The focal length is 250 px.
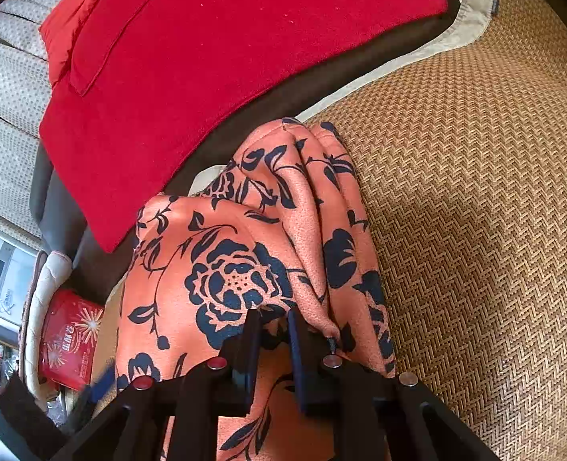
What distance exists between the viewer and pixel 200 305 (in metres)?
0.133

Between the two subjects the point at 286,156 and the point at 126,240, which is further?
the point at 126,240

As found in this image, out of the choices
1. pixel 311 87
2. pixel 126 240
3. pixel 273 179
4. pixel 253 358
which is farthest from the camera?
pixel 126 240

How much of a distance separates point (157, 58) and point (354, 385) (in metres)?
0.452

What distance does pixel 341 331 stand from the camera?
0.105 meters

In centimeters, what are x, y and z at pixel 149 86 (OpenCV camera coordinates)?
(-21.5, -24.3, 30.1)

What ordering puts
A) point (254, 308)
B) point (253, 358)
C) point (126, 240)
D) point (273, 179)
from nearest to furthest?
point (253, 358)
point (254, 308)
point (273, 179)
point (126, 240)

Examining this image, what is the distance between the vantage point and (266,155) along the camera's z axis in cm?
16.0

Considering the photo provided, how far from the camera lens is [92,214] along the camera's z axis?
440mm

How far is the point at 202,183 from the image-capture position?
1.156 ft

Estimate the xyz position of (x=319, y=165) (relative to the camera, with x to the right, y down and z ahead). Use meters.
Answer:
(0.024, -0.043, 0.154)

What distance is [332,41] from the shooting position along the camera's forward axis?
25.6 cm

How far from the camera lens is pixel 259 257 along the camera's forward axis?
0.133 metres

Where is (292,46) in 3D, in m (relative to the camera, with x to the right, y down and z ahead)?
(0.016, -0.254, 0.263)

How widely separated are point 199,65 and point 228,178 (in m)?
0.236

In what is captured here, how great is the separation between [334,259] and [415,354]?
0.069 metres

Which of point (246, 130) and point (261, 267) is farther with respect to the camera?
point (246, 130)

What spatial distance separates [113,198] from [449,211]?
542 mm

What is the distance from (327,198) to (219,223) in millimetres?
74

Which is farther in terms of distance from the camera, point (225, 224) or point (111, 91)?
point (111, 91)

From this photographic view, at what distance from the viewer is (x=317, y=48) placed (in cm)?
26.4

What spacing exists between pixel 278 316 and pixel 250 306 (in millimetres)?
16

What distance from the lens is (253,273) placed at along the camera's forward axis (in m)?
0.129
